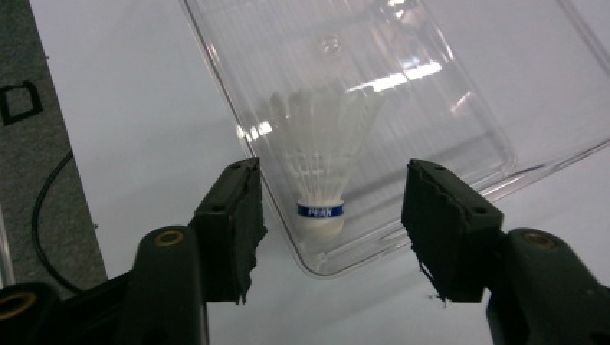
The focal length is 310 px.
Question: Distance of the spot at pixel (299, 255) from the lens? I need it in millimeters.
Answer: 187 mm.

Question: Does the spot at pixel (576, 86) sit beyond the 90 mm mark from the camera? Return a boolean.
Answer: True

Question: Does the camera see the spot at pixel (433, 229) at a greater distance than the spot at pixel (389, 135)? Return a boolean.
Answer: False

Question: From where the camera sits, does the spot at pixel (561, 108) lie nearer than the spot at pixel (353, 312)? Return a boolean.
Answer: False

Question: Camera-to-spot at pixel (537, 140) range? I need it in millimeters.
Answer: 207 mm.

